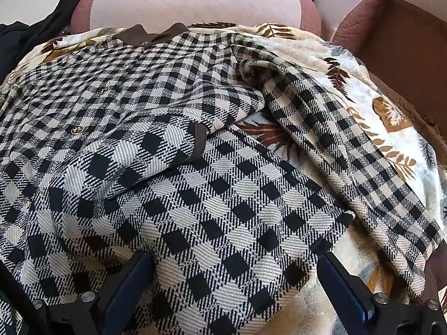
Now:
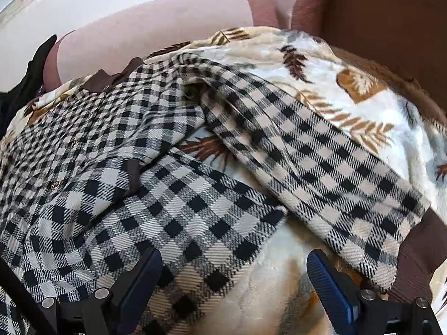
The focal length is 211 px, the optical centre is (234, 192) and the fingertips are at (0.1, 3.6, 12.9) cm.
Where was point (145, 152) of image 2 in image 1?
[213, 120]
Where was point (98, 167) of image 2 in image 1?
[159, 121]
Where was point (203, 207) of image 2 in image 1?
[278, 196]
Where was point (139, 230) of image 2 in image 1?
[201, 207]
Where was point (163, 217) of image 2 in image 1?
[230, 197]
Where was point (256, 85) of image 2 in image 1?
[318, 89]
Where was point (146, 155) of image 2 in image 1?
[213, 124]
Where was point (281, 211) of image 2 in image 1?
[351, 215]
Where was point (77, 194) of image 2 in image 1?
[131, 146]
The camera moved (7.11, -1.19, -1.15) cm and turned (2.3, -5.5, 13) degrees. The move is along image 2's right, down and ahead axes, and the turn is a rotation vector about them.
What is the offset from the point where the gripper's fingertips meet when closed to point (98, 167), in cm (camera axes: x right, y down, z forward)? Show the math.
In image 1: (159, 121)
Lens distortion: too large to triangulate
Depth by eye: about 16.1 cm
Right of the camera: about -12.2 cm
Down from the camera: about -2.2 cm
Offset = (right, down, depth) - fingertips = (-12.2, -2.2, 16.1) - (0.1, 3.6, 12.9) = (-12.3, -5.8, 3.2) cm
Between the fingers? no
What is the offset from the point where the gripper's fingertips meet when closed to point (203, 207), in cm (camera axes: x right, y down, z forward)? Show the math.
In image 1: (278, 196)
Lens distortion: small
Corrected for the turn = (278, 196) rotated by (-2.3, 5.5, -13) degrees = (300, 192)
Disparity in x = 300 - 203 = 97 px
Pixels from centre = 300 - 234 = 66 px
Depth = (focal length * move right - pixels from centre * move ahead) / disparity = (211 * 7.11 - 66 * (-1.15)) / 97 = (1500.21 - (-75.9)) / 97 = 1576.11 / 97 = 16.2 cm
Right of the camera = (x - centre x) * depth / focal length = (203 - 234) * 16.2 / 211 = -2.4 cm
Down from the camera = (y - centre y) * depth / focal length = (207 - 192) * 16.2 / 211 = 1.2 cm
Offset = (right, down, depth) - fingertips = (-2.4, 1.2, 16.2) - (0.1, 3.6, 12.9) = (-2.5, -2.4, 3.3) cm
Between the fingers? no
